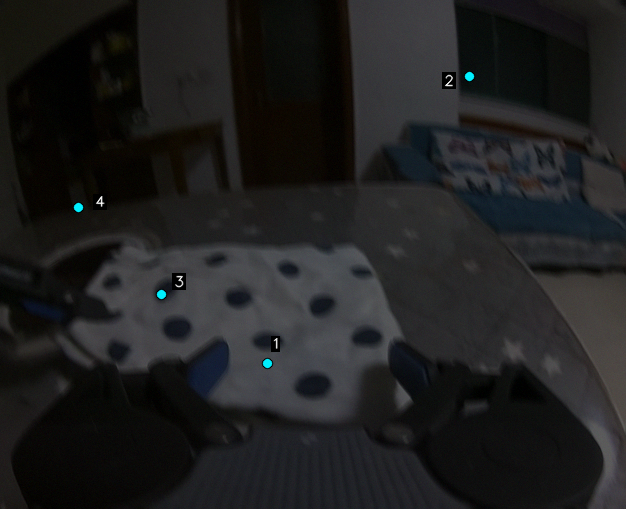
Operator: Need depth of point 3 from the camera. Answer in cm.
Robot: 22 cm.
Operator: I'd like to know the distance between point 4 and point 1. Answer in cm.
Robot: 397 cm.
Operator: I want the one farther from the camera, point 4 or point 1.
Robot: Point 4.
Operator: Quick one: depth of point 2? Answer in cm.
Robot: 224 cm.
